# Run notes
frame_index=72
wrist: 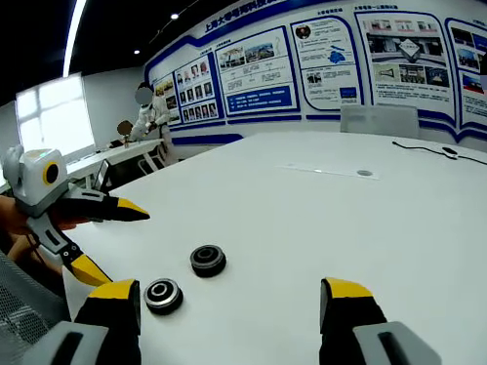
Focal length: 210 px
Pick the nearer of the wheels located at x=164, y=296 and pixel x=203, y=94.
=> The wheels located at x=164, y=296 is the nearer one.
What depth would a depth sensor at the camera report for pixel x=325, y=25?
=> Pixel x=325, y=25 sits about 5.1 feet away.
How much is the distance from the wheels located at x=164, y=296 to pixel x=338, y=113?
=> About 7.4 feet, straight-line.
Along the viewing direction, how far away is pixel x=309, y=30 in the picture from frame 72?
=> That's 5.5 feet.
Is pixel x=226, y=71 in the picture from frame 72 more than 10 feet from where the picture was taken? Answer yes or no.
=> no
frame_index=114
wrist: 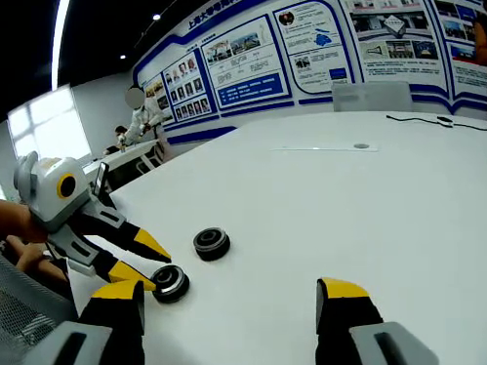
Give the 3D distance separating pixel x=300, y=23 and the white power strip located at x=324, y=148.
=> 6.5 feet or so.
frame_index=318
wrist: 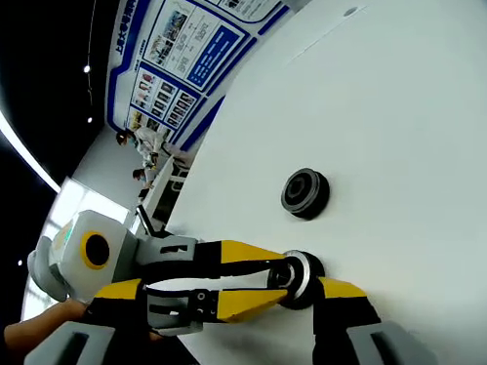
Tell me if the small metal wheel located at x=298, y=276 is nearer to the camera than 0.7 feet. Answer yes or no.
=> yes
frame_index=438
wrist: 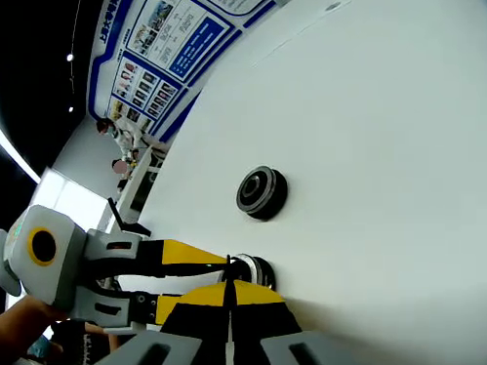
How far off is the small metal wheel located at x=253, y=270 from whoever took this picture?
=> 0.4 feet or so.
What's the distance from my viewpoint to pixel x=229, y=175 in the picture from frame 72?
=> Looks like 1.9 feet.
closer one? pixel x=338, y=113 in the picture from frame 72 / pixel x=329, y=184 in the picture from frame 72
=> Pixel x=329, y=184 in the picture from frame 72 is in front.
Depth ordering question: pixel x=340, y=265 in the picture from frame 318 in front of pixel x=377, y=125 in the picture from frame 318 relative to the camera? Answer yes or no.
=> yes
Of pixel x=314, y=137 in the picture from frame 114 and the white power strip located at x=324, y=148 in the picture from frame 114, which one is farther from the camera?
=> Looks like pixel x=314, y=137 in the picture from frame 114.
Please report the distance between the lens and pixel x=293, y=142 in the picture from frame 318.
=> Estimated at 0.8 feet.
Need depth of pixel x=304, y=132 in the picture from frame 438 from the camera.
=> Around 0.6 feet.
